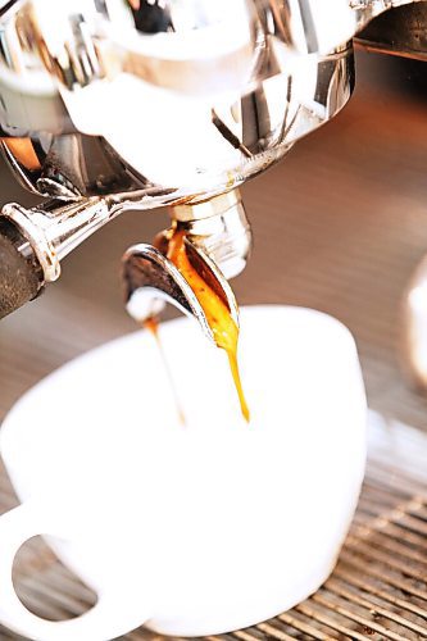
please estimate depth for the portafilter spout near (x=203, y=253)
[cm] approximately 42.4 centimetres
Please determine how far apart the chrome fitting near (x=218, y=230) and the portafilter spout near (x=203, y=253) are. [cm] approximately 0.6 centimetres
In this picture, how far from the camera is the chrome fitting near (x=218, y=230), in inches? approximately 16.7 inches
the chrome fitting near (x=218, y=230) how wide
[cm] approximately 1.8 centimetres
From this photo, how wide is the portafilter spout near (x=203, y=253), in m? approximately 0.035 metres
